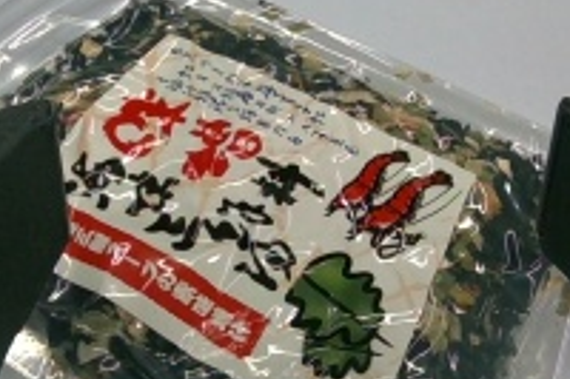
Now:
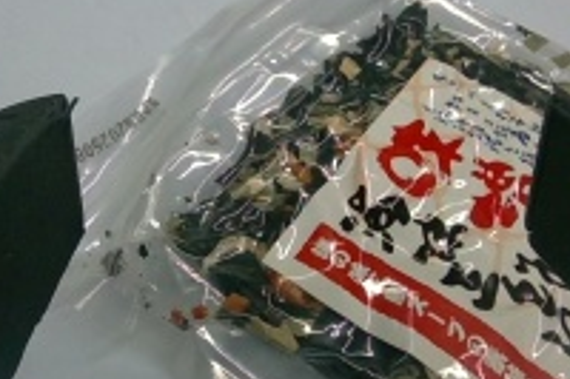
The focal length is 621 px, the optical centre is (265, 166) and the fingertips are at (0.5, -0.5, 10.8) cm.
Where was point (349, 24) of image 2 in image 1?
[98, 9]
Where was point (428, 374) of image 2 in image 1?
[119, 312]
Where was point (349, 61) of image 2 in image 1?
[90, 42]
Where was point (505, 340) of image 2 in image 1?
[198, 275]
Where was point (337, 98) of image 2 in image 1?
[73, 76]
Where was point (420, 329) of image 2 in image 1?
[115, 272]
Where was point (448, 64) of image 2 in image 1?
[187, 38]
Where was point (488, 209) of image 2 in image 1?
[201, 162]
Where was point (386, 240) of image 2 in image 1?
[101, 199]
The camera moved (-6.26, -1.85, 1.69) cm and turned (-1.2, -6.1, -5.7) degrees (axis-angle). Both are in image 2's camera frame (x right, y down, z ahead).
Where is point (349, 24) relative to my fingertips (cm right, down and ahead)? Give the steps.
Same point in image 1: (98, 9)
Lens distortion: small
With the camera's turn undone = (98, 9) rotated by (1.2, 6.1, 5.7) degrees = (183, -14)
Parallax in x = 183 - 349 = -166 px
Pixels from centre = 183 - 265 = -82 px
Depth = (focal length * move right - pixels from centre * move ahead) / parallax = (621 * (-6.26) - (-82) * 1.69) / (-166) = (-3887.46 - (-138.58)) / (-166) = -3748.88 / (-166) = 22.6 cm
Right of the camera = (x - centre x) * depth / focal length = (349 - 265) * 22.6 / 621 = 3.1 cm
Down from the camera = (y - centre y) * depth / focal length = (24 - 166) * 22.6 / 621 = -5.2 cm
Offset = (right, down, depth) - fingertips = (3.1, -5.2, 22.6) - (0.5, -0.5, 10.8) = (2.6, -4.7, 11.8) cm
Would the fingertips close on that exact spot? no
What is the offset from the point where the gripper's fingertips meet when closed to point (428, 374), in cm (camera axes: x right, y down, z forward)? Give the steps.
Same point in image 1: (119, 312)
Lens distortion: small
With the camera's turn undone = (119, 312) rotated by (1.2, 6.1, 5.7) degrees = (175, 284)
Parallax in x = 175 - 428 = -253 px
Pixels from centre = 175 - 265 = -90 px
Depth = (focal length * move right - pixels from centre * move ahead) / parallax = (621 * (-6.26) - (-90) * 1.69) / (-253) = (-3887.46 - (-152.1)) / (-253) = -3735.36 / (-253) = 14.8 cm
Right of the camera = (x - centre x) * depth / focal length = (428 - 265) * 14.8 / 621 = 3.9 cm
Down from the camera = (y - centre y) * depth / focal length = (374 - 166) * 14.8 / 621 = 5.0 cm
Offset = (right, down, depth) - fingertips = (3.9, 5.0, 14.8) - (0.5, -0.5, 10.8) = (3.4, 5.5, 4.0) cm
Would the fingertips close on that exact spot? no
